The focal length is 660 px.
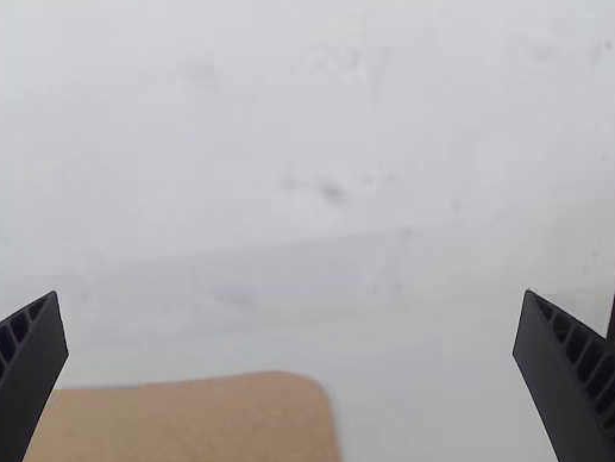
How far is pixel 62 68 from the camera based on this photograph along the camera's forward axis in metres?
0.622

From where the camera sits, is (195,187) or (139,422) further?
(195,187)

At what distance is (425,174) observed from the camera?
714 mm

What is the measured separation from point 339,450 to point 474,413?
3.56 inches

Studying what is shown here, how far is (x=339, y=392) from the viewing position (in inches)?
16.91

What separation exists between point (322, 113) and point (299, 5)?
0.387 feet

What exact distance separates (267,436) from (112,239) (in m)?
0.396

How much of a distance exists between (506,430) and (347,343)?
14.5 cm

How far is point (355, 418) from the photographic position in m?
0.405

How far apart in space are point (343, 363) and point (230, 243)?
30.5 centimetres

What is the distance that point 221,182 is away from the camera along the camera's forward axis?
0.696 metres

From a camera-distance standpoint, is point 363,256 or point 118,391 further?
point 363,256

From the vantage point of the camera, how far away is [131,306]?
2.499 feet

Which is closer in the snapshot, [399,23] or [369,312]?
[399,23]

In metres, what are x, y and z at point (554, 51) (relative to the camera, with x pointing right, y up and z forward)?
(0.279, 0.202, 0.666)

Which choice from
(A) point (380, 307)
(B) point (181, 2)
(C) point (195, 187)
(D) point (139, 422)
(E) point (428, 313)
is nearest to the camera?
(D) point (139, 422)

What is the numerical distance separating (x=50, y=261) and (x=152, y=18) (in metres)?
0.312

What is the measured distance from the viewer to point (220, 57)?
63.5 cm

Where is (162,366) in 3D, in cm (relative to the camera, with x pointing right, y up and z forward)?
(-11.1, -10.4, 48.5)

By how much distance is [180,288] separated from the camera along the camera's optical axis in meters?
0.755

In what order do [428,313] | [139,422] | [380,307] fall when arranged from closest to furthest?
[139,422] → [428,313] → [380,307]

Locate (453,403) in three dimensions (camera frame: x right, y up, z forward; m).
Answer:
(0.096, -0.113, 0.409)

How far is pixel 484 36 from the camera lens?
25.61 inches
